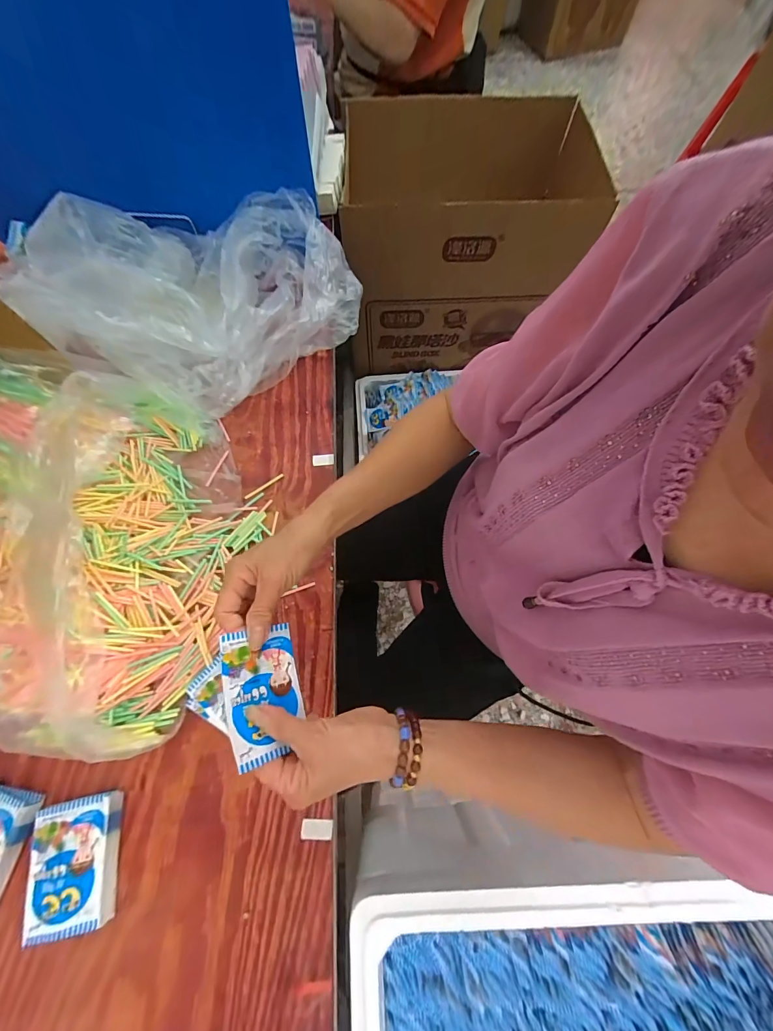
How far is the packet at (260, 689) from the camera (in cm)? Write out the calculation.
Edges: (240, 630), (263, 766)
Physical size ≈ 11.8 cm
Apparent size = √((263 − 240)² + (766 − 630)²) = 138 px
Focal length ≈ 370 px
Depth = focal length × physical size / apparent size = 370 × 11.8 / 138 = 31.6 cm
